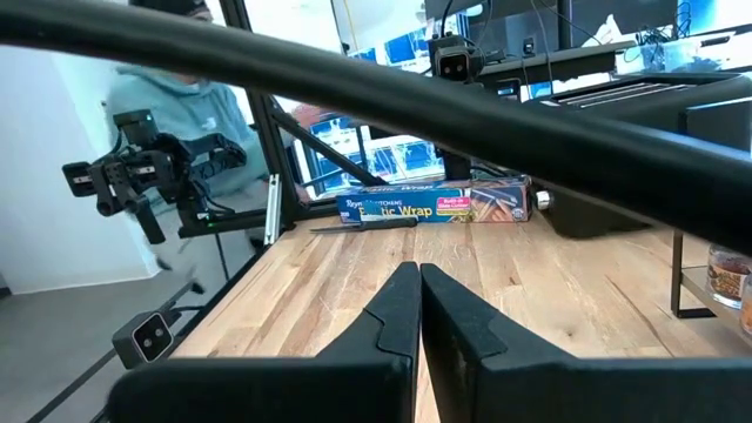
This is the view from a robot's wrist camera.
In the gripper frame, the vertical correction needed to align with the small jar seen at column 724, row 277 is 0.09 meters down.
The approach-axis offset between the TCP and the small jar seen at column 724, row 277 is 0.15 meters.
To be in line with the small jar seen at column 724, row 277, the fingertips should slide 0.24 meters to the right.
